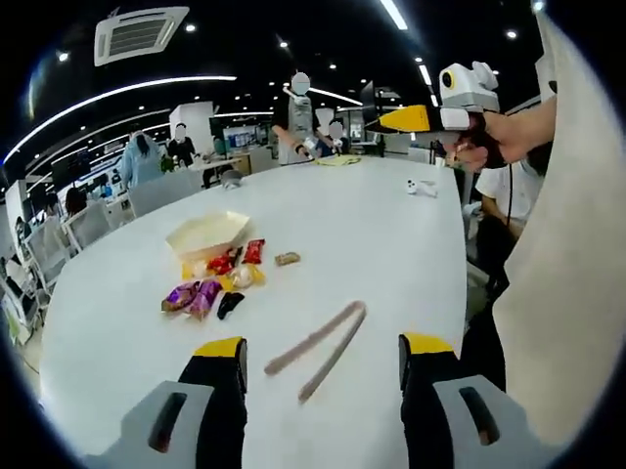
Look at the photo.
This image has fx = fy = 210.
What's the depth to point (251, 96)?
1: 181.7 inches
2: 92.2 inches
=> 1: 181.7 inches
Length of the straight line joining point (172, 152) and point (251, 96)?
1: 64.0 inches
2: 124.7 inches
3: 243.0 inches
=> 2: 124.7 inches
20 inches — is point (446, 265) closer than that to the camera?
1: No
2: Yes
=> 2: Yes
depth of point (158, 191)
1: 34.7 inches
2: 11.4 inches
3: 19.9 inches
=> 1: 34.7 inches
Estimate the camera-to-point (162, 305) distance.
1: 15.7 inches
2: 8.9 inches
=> 2: 8.9 inches
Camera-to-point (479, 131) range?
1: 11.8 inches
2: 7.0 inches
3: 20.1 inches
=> 2: 7.0 inches
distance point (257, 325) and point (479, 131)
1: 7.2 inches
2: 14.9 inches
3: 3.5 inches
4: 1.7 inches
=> 2: 14.9 inches
